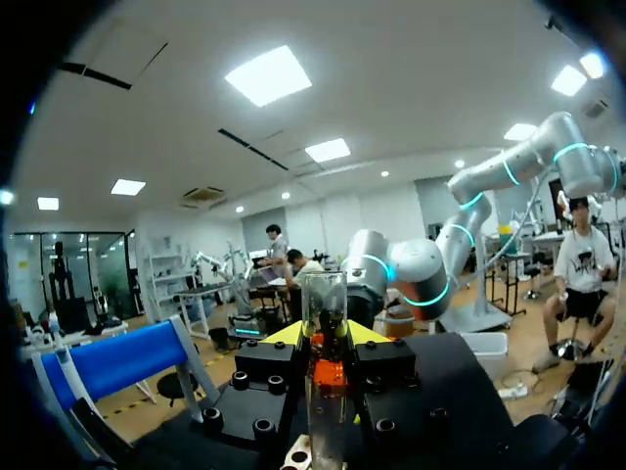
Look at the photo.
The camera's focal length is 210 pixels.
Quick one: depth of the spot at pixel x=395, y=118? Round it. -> approx. 2.3 meters
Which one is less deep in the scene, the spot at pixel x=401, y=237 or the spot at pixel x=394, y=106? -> the spot at pixel x=394, y=106
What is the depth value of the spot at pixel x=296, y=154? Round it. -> approx. 3.0 meters
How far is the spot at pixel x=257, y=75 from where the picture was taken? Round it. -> approx. 1.2 meters
